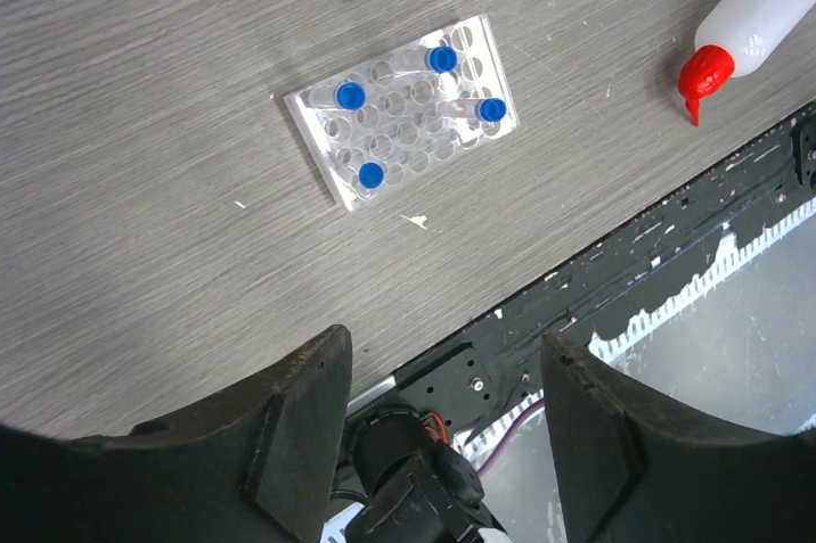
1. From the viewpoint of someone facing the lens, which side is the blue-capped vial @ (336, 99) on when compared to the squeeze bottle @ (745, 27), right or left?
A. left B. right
B
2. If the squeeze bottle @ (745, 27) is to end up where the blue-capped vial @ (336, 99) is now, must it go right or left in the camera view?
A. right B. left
B
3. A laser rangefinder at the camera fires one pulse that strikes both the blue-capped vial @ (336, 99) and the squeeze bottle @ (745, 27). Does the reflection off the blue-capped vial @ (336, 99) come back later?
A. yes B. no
B
